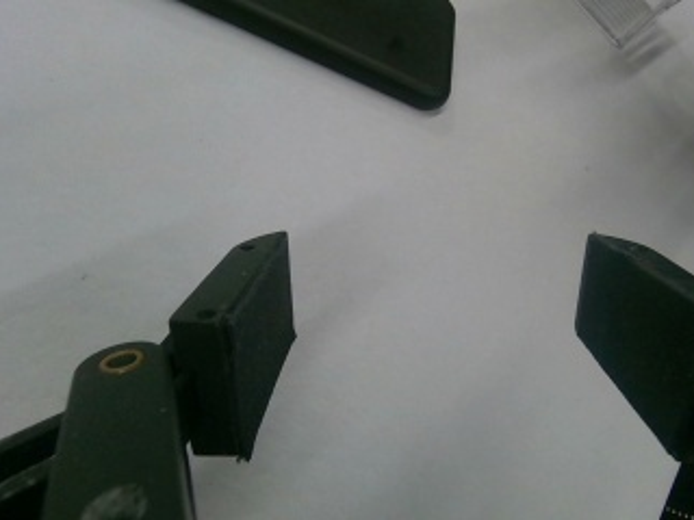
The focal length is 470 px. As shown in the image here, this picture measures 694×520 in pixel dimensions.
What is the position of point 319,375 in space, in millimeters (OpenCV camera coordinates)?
(-8, 36, 146)

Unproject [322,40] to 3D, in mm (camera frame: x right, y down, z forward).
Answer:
(-10, -89, 192)

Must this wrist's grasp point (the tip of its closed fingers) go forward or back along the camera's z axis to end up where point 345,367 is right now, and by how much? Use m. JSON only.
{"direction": "forward", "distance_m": 0.040}

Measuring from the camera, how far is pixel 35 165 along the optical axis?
0.14 m

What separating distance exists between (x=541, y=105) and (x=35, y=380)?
248mm

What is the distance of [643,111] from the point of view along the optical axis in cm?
28.7

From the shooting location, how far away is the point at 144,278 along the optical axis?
0.460 ft

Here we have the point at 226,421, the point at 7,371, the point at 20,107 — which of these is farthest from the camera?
the point at 20,107

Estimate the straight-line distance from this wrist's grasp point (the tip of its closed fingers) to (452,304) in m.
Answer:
0.07

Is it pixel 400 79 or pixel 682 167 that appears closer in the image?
pixel 400 79

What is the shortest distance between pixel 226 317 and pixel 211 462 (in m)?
0.07

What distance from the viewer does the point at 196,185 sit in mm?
157

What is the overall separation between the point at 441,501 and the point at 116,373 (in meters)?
0.11

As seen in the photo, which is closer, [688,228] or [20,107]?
[20,107]

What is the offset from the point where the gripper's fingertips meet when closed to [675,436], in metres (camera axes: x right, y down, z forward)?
(0.035, 0.028, -0.037)

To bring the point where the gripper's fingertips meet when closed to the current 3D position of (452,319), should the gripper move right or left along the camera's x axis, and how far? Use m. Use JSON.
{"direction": "right", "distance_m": 0.019}

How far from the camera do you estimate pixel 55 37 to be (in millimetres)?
161

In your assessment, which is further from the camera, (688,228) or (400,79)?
(688,228)

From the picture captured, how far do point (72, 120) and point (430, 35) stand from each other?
155 millimetres

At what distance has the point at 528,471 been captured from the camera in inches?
6.20

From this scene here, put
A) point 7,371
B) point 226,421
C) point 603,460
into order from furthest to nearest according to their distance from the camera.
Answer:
point 603,460 → point 7,371 → point 226,421

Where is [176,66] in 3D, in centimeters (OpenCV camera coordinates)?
(-6.0, -6.9, 17.3)

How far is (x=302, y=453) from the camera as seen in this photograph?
5.34 inches

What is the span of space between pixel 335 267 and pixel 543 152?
137 mm

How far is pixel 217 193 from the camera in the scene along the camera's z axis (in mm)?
159

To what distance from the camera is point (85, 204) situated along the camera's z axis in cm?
14.3
